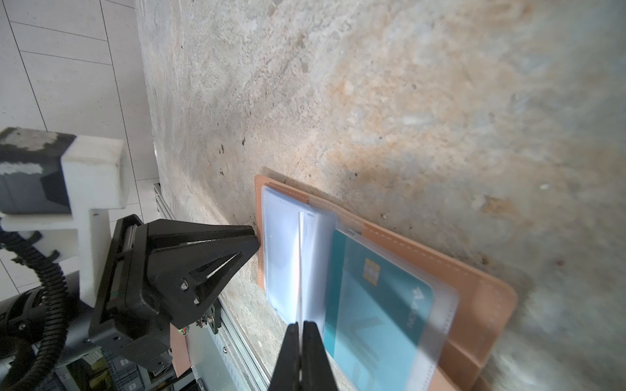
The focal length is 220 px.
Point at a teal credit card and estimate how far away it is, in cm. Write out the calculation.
Location: (379, 297)
Edges: (326, 300), (443, 342)
Size in pixels = sqrt((443 - 326)^2 + (342 - 300)^2) = 124 px
Actual size: about 6.1 cm
Distance from the camera = focal length * actual size / size in pixels = 220 * 6.1 / 124 = 10.8 cm
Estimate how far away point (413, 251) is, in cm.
9.7
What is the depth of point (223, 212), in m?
0.27
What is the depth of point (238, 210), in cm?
23.7
